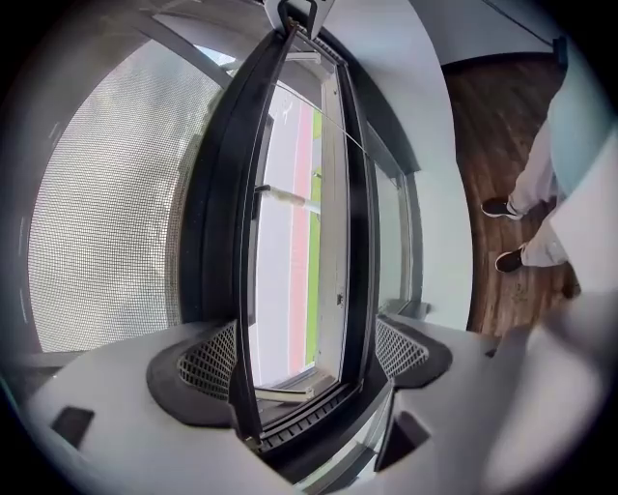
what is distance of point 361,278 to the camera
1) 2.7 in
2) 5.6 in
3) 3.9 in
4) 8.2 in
4) 8.2 in
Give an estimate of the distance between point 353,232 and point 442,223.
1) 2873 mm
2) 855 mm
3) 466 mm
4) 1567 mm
2) 855 mm
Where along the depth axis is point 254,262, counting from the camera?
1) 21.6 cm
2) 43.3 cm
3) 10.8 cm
2) 43.3 cm
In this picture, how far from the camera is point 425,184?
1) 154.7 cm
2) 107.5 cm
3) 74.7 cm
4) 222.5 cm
3) 74.7 cm
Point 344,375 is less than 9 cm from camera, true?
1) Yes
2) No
2) No
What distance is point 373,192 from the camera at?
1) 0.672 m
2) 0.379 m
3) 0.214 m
3) 0.214 m
